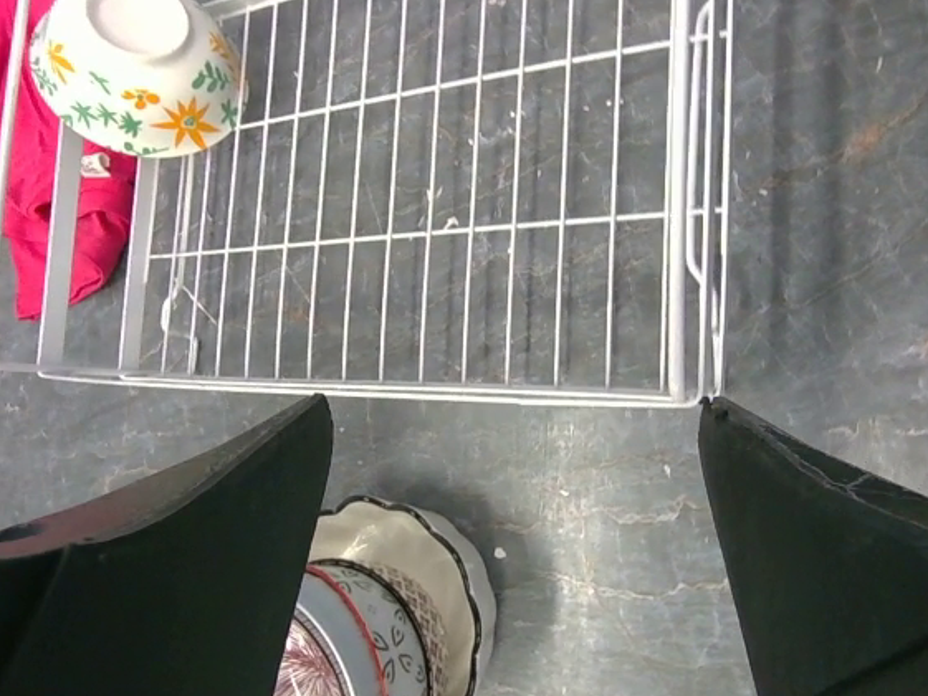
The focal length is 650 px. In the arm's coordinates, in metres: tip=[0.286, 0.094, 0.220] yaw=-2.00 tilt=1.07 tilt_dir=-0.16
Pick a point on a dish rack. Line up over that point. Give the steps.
Dish rack: at (460, 204)
Going straight down, the gripper lands at: (689, 423)
Error right in the picture ~ -0.135 m
Error up in the picture ~ 0.137 m
Picture right, in the arm's axes = (cos(yaw), sin(yaw)) = (cos(-2.00), sin(-2.00)) = (-0.416, -0.909)
Picture up, in the arm's axes = (-sin(yaw), cos(yaw)) = (0.909, -0.416)
Move = error right * picture right + error up * picture up = -0.135 * (-0.416, -0.909) + 0.137 * (0.909, -0.416) = (0.181, 0.066) m
Target = tip + move = (0.286, 0.094) + (0.181, 0.066) = (0.467, 0.160) m
Distance to move = sqrt(0.181**2 + 0.066**2) = 0.193 m
Already lined up (within 0.02 m)? 0.193 >= 0.02, so no
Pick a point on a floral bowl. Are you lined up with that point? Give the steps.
Floral bowl: at (133, 63)
Going straight down, the gripper lands at: (689, 423)
Error right in the picture ~ -0.282 m
Error up in the picture ~ 0.204 m
Picture right, in the arm's axes = (cos(yaw), sin(yaw)) = (cos(-2.00), sin(-2.00)) = (-0.416, -0.909)
Picture up, in the arm's axes = (-sin(yaw), cos(yaw)) = (0.909, -0.416)
Move = error right * picture right + error up * picture up = -0.282 * (-0.416, -0.909) + 0.204 * (0.909, -0.416) = (0.303, 0.171) m
Target = tip + move = (0.286, 0.094) + (0.303, 0.171) = (0.589, 0.265) m
Distance to move = sqrt(0.303**2 + 0.171**2) = 0.348 m
Lined up (within 0.02 m)? 0.348 >= 0.02, so no
